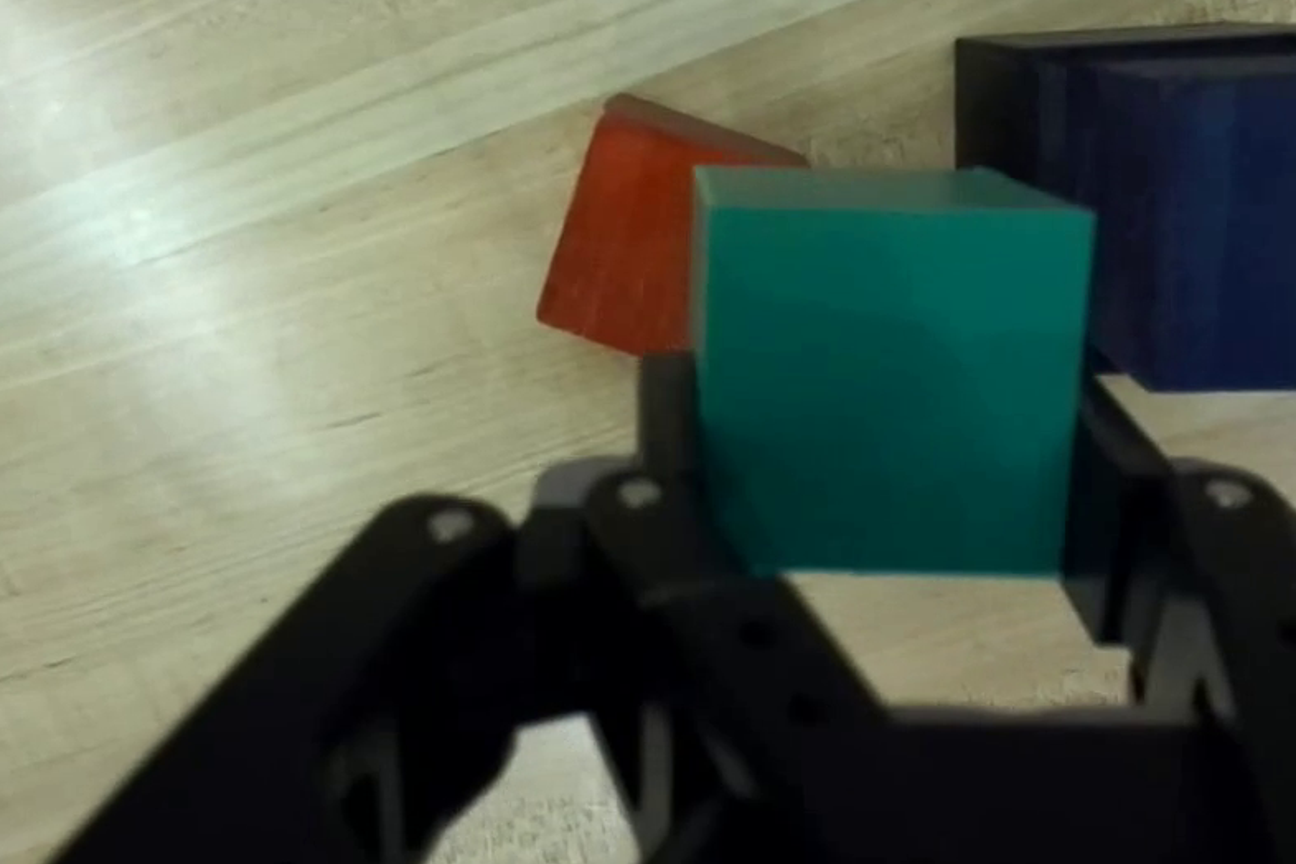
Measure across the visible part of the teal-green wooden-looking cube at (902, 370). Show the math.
Physical size ≈ 4.6 cm
Endpoints: (699, 367), (1081, 374)
Apparent size = √((1081 - 699)² + (374 - 367)²) = 382 px
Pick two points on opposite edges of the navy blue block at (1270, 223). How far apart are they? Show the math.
Physical size ≈ 5.2 cm
Endpoints: (1270, 58), (1270, 388)
Apparent size = 388 - 58 = 330 px
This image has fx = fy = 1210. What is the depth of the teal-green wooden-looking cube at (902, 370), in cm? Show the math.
Depth = focal length × physical size / apparent size = 1210 × 4.6 / 382 = 14.6 cm
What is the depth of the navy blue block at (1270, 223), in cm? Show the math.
Depth = focal length × physical size / apparent size = 1210 × 5.2 / 330 = 19.1 cm
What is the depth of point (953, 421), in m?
0.146
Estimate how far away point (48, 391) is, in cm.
34.5
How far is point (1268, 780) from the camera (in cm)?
7.8
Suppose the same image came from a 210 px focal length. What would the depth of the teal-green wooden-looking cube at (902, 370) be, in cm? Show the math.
Depth = focal length × physical size / apparent size = 210 × 4.6 / 382 = 2.5 cm
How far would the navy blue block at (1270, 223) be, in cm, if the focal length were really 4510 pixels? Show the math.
Depth = focal length × physical size / apparent size = 4510 × 5.2 / 330 = 71.1 cm
